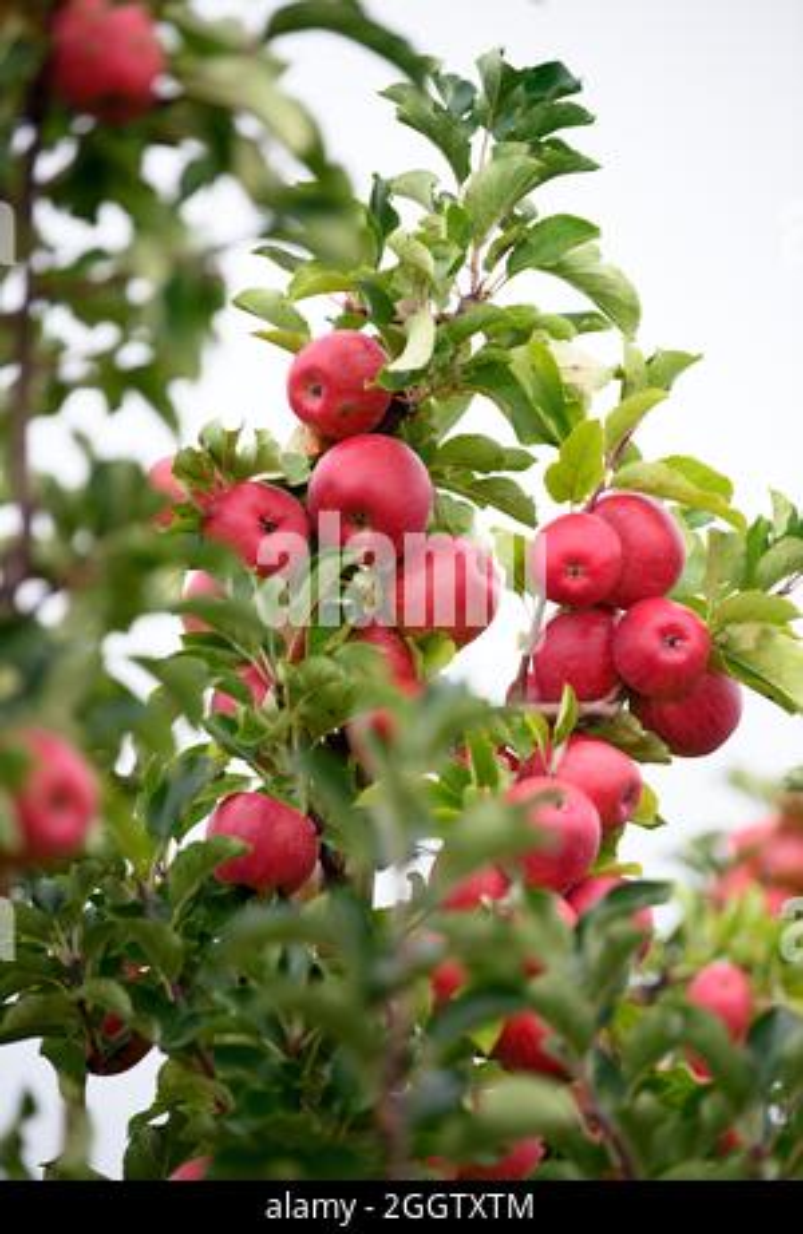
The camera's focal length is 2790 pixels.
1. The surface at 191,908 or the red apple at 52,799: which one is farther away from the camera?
surface at 191,908
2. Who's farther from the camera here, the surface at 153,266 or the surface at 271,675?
surface at 271,675
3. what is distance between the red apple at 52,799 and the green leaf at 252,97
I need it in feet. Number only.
1.3
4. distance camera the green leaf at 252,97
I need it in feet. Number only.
5.0
